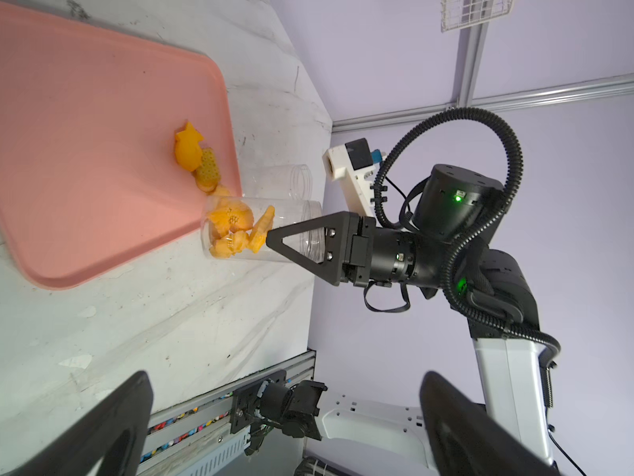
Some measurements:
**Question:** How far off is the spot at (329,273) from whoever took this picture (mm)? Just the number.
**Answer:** 258

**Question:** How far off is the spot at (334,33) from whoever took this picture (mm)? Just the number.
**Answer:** 627

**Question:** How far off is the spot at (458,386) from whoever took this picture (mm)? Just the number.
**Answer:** 726

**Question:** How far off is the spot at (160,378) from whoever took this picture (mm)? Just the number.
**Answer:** 339

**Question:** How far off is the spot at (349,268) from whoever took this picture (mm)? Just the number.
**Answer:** 270

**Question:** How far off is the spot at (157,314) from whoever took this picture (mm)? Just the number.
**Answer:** 331

